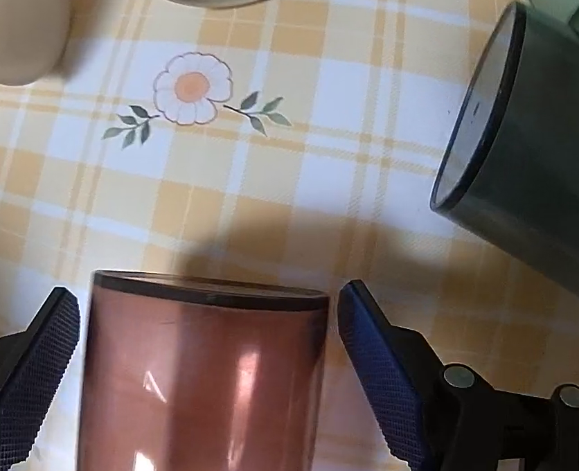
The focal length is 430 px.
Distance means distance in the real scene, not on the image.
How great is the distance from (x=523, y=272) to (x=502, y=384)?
40 mm

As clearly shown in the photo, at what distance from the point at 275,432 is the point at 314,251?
68 mm

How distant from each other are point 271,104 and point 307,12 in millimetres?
41

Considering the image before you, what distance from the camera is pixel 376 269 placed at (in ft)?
0.469

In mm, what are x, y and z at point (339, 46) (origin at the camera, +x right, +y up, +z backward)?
(21, 69, -148)

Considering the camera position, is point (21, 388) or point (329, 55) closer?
point (21, 388)

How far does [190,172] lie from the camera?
151mm

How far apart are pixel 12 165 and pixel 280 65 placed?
0.124 meters

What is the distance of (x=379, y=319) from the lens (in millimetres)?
103

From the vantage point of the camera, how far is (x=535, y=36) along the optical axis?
8.1cm

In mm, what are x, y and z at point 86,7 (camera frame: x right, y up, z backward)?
(-90, 104, -159)

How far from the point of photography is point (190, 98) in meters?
0.152

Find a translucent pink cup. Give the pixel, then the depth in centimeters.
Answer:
(197, 442), 8.5 centimeters

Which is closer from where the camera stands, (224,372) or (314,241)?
(224,372)

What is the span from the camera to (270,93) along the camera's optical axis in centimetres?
14.9

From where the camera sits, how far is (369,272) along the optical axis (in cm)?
14.3

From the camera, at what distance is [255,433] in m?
0.089
